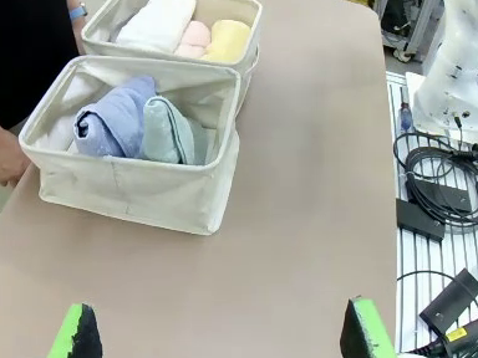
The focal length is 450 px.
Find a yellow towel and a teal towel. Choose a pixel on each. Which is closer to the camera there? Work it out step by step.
Yellow towel: at (229, 34), depth ≈ 79.4 cm
Teal towel: at (174, 139), depth ≈ 54.4 cm
Compare the depths: 54.4 < 79.4
Closer: teal towel
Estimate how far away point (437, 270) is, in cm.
78.2
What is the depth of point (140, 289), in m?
0.581
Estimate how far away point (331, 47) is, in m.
0.953
